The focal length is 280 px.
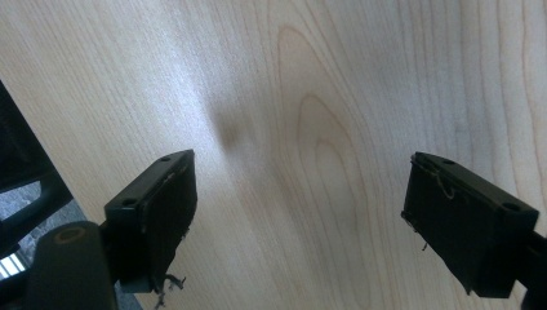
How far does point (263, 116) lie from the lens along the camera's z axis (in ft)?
0.403

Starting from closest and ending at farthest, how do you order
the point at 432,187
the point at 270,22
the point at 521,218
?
the point at 521,218 < the point at 432,187 < the point at 270,22

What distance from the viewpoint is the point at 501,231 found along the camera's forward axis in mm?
62

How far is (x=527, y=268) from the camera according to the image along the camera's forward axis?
63 mm

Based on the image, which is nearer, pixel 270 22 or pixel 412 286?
pixel 270 22

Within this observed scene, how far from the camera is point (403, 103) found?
120mm

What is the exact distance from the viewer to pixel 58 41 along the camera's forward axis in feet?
0.377

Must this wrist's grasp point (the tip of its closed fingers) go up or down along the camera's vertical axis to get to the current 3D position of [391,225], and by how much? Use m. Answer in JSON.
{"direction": "down", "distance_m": 0.026}

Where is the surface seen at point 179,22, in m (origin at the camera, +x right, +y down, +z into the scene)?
(-0.037, -0.053, 0.112)

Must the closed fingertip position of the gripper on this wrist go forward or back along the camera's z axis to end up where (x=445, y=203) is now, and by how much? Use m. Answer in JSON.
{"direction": "back", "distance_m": 0.034}

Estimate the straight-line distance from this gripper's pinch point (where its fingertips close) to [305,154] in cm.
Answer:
1.9

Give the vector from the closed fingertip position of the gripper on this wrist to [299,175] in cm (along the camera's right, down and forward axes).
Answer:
(0.4, 0.1, 1.8)

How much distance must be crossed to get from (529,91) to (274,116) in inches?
4.25

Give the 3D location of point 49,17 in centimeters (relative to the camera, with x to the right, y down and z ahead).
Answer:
(-9.0, -5.6, 11.2)

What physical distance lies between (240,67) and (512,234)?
0.102 m

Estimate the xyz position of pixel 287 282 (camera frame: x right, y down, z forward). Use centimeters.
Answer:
(0.8, 6.8, 15.0)

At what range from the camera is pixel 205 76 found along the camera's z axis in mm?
118

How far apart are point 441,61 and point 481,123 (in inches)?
1.33

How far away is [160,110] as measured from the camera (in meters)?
0.123

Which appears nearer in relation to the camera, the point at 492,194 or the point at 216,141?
the point at 492,194

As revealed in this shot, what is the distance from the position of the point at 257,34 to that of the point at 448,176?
3.36 inches

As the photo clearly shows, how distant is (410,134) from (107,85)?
0.134 metres

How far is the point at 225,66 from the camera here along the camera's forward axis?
0.117 meters

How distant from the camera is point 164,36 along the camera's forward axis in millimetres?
114

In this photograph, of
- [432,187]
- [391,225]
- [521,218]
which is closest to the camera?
[521,218]

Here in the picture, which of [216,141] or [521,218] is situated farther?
[216,141]

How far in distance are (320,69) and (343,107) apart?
1.9 cm
